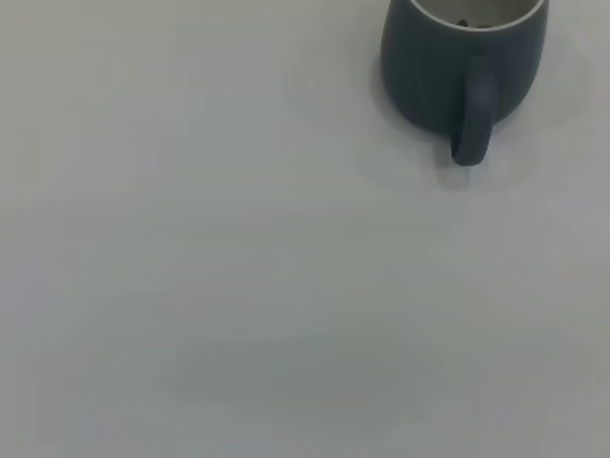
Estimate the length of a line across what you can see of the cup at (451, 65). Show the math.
Actual size ≈ 9.0 cm
Opposite edges: (381, 65), (537, 65)
Apparent size = 537 − 381 = 156 px
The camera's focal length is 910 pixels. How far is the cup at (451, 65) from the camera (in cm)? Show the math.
Depth = focal length × actual size ÷ apparent size = 910 × 9.0 ÷ 156 = 52.5 cm
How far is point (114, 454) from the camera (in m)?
0.49
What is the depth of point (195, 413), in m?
0.49
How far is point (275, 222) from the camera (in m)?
0.54
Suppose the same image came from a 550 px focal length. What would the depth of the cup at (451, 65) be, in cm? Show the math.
Depth = focal length × actual size ÷ apparent size = 550 × 9.0 ÷ 156 = 31.7 cm
